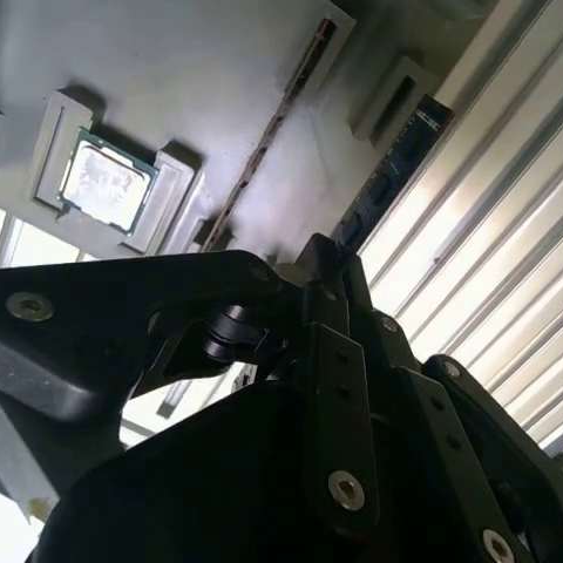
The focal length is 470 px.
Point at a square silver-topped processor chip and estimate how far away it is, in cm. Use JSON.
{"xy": [107, 181], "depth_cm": 20.3}
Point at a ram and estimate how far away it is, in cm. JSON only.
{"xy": [402, 158], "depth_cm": 13.8}
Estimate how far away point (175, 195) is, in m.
0.209
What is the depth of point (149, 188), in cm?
20.5
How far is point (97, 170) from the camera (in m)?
0.200
